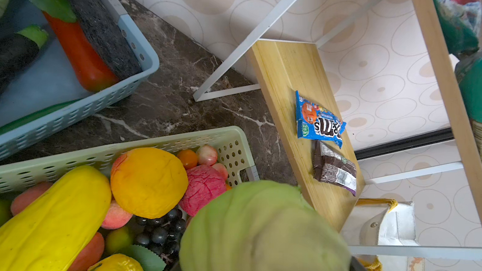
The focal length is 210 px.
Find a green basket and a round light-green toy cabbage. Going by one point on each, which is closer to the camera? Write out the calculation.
Green basket: pixel (102, 155), depth ~ 20.5 cm
Round light-green toy cabbage: pixel (265, 257), depth ~ 6.5 cm
Comparison: 6.5 < 20.5
Closer: round light-green toy cabbage
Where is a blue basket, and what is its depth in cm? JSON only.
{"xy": [45, 86], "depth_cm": 23.8}
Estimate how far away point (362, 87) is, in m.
0.537
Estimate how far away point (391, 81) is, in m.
0.508
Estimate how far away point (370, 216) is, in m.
0.350
